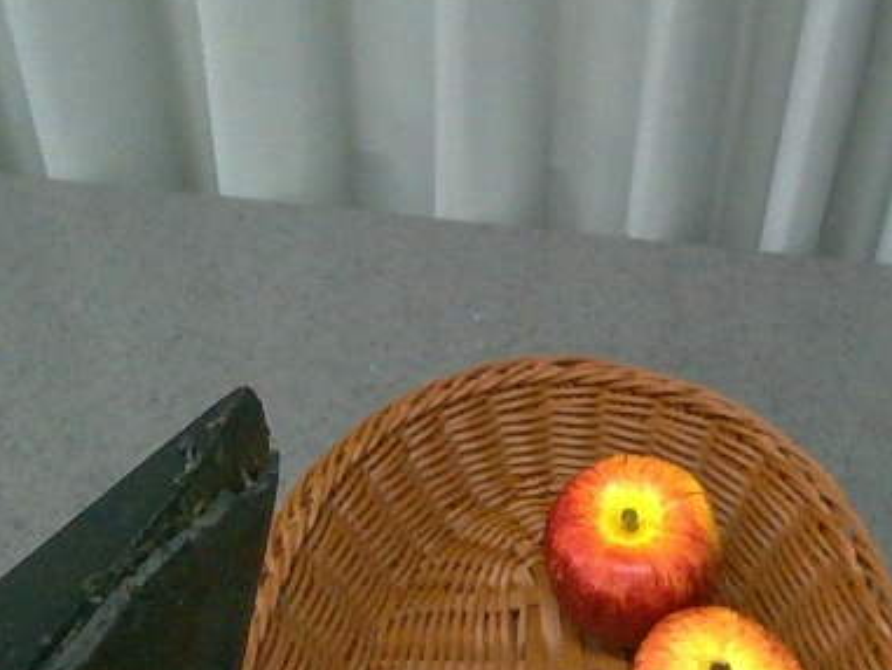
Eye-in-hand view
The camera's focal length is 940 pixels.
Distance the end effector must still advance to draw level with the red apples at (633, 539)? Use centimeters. 17 cm.
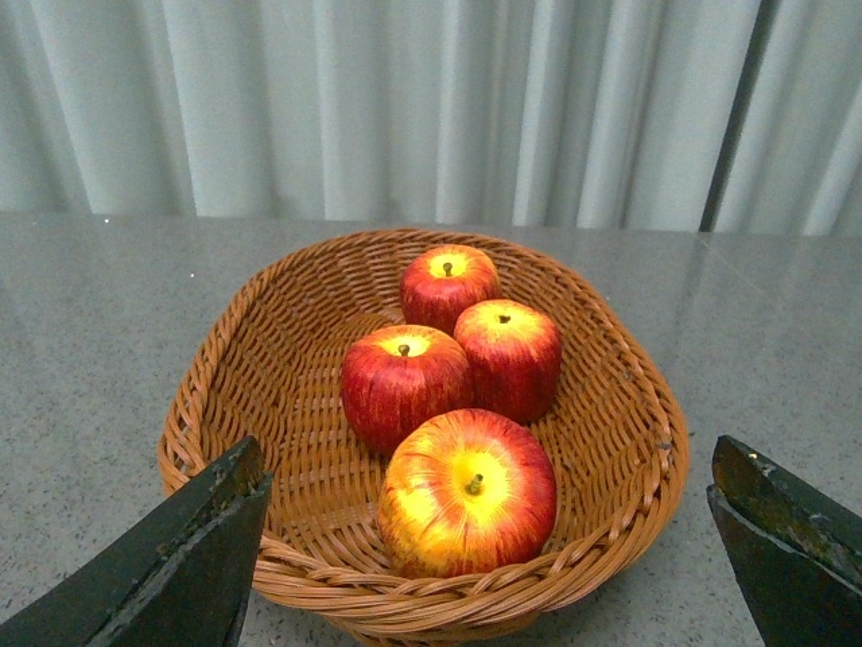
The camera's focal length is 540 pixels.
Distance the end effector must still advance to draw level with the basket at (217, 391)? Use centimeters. 14 cm.
